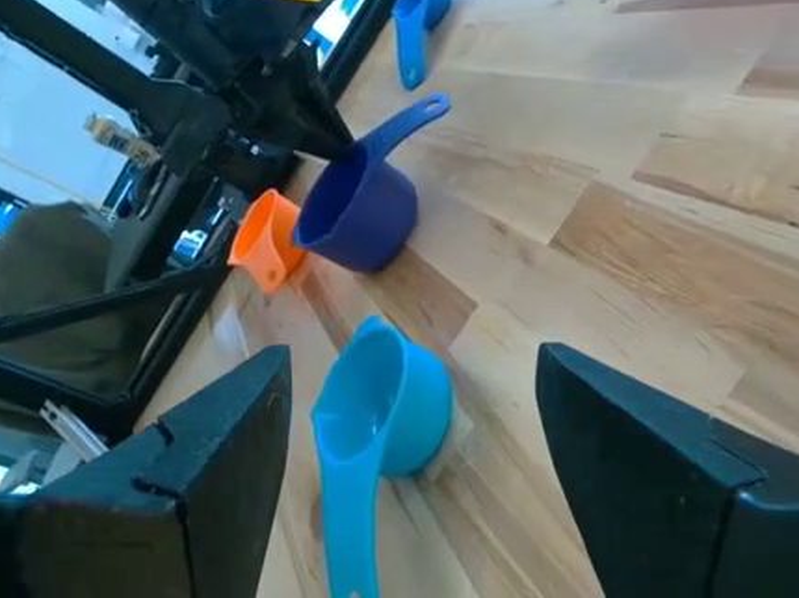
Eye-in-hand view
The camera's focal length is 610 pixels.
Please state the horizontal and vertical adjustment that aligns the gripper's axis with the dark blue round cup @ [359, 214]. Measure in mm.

Left: 14 millimetres and down: 50 millimetres.

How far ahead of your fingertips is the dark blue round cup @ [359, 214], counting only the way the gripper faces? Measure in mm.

Approx. 280 millimetres.

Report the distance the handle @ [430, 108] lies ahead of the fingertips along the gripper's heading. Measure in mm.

Approx. 303 millimetres.

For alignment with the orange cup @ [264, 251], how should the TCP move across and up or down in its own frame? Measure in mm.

Left: 96 millimetres and down: 115 millimetres.

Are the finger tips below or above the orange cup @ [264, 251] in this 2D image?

Below.

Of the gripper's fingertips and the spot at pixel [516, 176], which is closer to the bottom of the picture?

The gripper's fingertips.

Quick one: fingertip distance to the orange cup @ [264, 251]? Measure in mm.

Approx. 421 millimetres.

